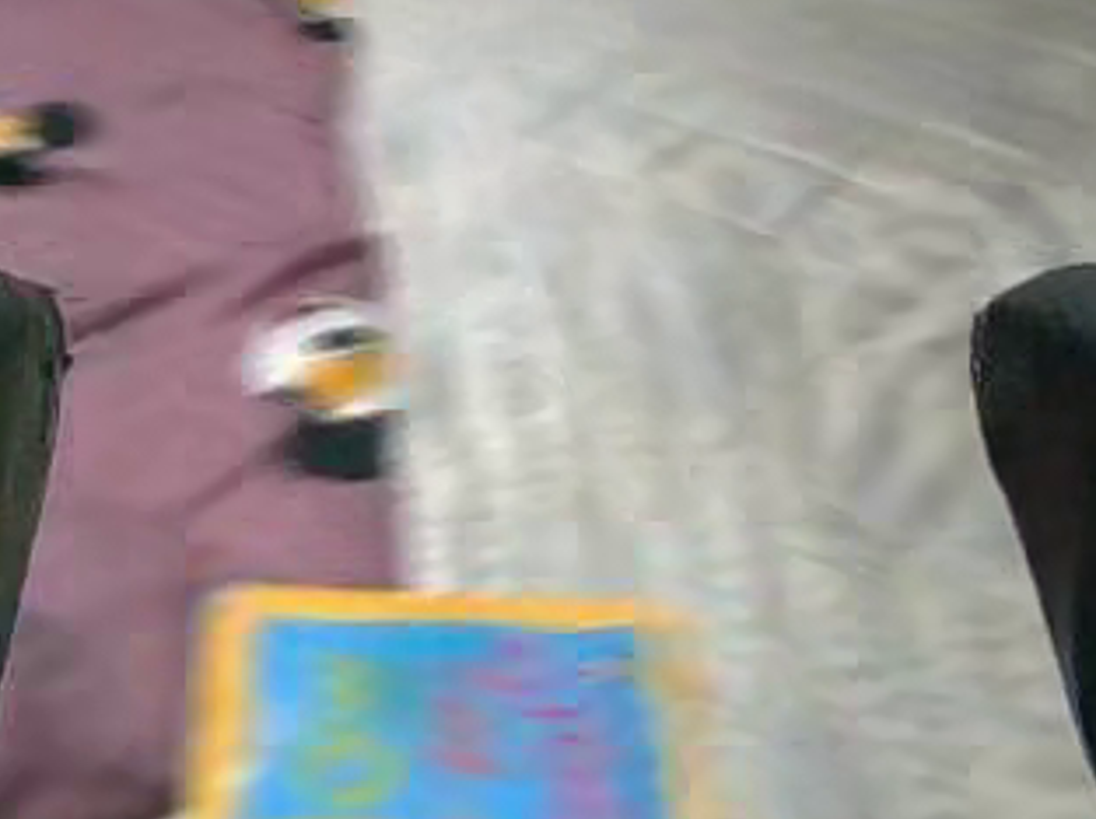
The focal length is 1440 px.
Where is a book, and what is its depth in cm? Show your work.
Pixel: (463, 806)
Endpoints: (191, 797), (717, 803)
Apparent size = √((717 - 191)² + (803 - 797)²) = 526 px
Real size ≈ 18.4 cm
Distance from the camera = focal length × real size / apparent size = 1440 × 18.4 / 526 = 50.4 cm
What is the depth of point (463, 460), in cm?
66.5
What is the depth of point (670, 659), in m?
0.560
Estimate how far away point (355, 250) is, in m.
0.786
